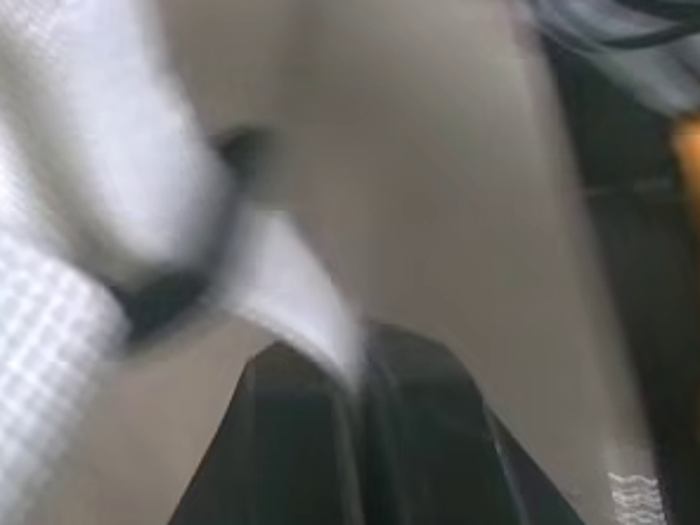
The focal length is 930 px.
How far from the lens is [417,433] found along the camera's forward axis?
0.072 metres

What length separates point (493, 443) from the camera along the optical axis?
2.88 inches

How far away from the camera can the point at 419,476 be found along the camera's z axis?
6.8 cm

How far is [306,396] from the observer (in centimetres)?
7.5

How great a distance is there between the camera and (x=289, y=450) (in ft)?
0.228

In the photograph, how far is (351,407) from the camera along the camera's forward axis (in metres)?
0.076

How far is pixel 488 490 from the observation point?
6.8 centimetres

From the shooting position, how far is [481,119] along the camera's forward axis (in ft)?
0.805
